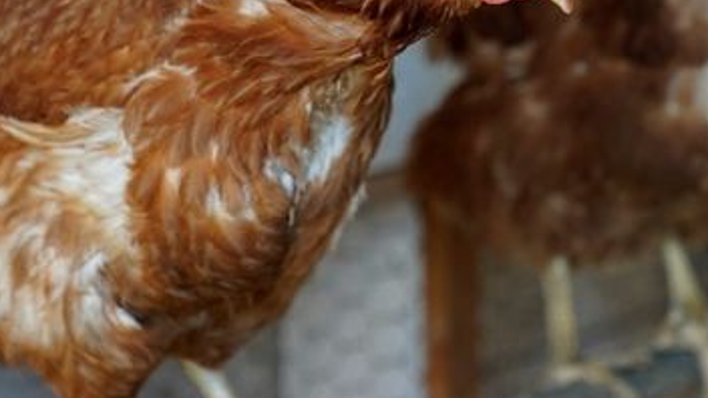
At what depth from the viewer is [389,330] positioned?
256 cm

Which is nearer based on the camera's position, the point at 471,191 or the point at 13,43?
the point at 13,43

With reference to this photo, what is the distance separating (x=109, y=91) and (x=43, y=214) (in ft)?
0.42

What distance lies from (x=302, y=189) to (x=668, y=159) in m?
0.64

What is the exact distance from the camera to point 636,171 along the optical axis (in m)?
2.07

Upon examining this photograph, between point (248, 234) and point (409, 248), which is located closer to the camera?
point (248, 234)

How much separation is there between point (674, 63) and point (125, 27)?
72cm

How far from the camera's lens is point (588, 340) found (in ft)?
9.36

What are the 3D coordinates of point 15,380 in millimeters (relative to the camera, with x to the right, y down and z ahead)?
(-385, 207, 2139)

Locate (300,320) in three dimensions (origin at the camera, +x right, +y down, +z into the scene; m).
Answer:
(-0.07, 0.16, 2.43)

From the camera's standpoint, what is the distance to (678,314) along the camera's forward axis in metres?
2.30

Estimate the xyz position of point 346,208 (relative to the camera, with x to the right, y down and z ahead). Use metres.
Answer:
(-0.01, 0.01, 1.64)

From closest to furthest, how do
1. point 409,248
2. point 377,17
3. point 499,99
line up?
point 377,17
point 499,99
point 409,248

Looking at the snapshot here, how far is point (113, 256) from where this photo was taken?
1.54 metres

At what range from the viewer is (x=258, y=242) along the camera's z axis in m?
1.52

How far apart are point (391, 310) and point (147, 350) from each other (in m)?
0.97

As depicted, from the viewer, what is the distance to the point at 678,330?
230 centimetres

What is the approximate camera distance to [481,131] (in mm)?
2151

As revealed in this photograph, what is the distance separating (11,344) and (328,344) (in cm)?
91

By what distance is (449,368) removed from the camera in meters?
2.58

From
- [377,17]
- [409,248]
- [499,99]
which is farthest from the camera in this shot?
[409,248]

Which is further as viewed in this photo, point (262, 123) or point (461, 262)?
point (461, 262)

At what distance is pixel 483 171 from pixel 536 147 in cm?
9
